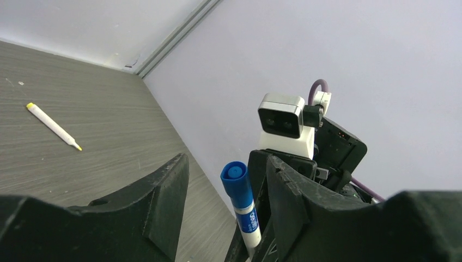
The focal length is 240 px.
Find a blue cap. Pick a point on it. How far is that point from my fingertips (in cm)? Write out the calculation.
Where the fingertips would meet: pixel (227, 160), depth: about 14.9 cm
Blue cap: pixel (235, 173), depth: about 14.1 cm
Forward = object depth - fingertip depth = 14.1 - 14.9 = -0.8 cm
Right of the fingertips: about 0.5 cm
Down from the fingertips: about 0.6 cm
Total distance = sqrt(forward^2 + right^2 + down^2) = sqrt((-0.8)^2 + 0.5^2 + 0.6^2) = 1.1 cm
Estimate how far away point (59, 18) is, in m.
0.51
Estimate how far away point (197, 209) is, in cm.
59.7
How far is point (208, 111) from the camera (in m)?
0.76
